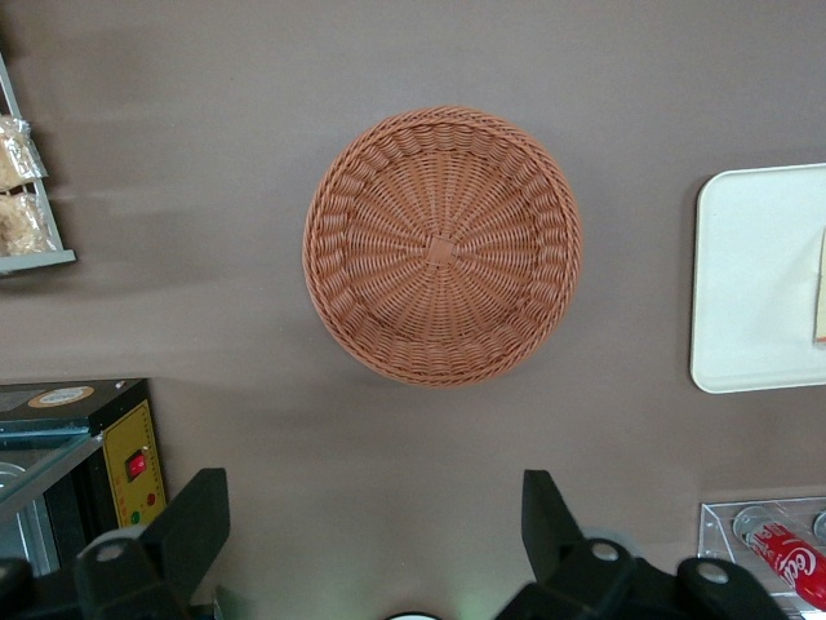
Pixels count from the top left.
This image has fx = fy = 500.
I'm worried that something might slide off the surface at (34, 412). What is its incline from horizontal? 87 deg
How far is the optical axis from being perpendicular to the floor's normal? 78 deg
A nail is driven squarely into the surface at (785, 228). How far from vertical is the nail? 0 deg
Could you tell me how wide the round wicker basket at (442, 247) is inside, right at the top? 275 millimetres
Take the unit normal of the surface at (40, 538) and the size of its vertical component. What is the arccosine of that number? 17 deg
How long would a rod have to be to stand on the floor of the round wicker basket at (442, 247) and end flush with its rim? 47 millimetres
